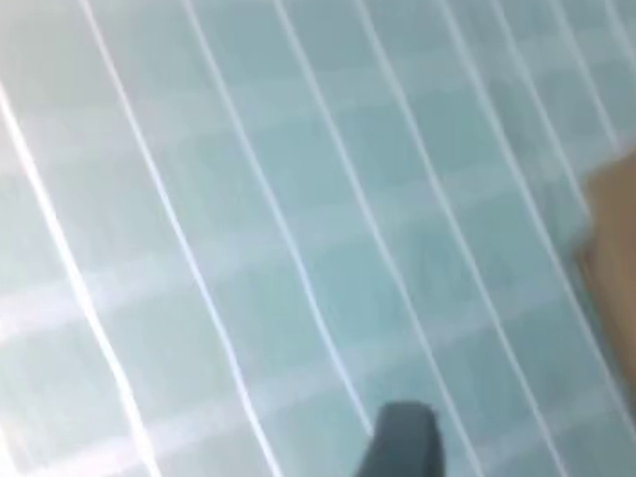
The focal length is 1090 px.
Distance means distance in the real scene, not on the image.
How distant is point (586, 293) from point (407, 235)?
0.09 meters

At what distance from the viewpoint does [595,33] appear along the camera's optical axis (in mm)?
555

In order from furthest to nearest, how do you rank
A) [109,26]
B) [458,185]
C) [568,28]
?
[568,28] → [458,185] → [109,26]

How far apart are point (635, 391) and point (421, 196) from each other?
0.12 meters

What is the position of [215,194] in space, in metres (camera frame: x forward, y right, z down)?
(0.397, -0.037, -0.016)

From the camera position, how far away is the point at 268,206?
1.335ft

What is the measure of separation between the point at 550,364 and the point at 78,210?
0.663 feet

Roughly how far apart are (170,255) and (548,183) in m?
0.20

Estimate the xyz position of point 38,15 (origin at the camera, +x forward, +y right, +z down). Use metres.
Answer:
(0.390, -0.097, -0.078)

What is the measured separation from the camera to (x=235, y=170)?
0.41m

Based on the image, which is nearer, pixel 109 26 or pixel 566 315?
pixel 109 26

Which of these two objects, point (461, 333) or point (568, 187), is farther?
point (568, 187)

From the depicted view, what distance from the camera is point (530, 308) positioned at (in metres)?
0.45

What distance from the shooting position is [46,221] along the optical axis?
0.36m

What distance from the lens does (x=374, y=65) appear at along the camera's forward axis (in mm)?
463

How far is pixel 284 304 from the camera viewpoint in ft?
1.29

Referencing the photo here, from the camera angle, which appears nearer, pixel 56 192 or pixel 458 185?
pixel 56 192

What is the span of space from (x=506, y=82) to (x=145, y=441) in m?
0.25

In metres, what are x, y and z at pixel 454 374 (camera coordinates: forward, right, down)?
(0.420, 0.053, 0.053)

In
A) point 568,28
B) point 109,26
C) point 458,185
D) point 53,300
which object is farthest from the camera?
point 568,28

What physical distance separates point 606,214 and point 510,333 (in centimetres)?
6.8

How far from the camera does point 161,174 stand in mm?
389

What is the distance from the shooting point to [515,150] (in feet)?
1.60
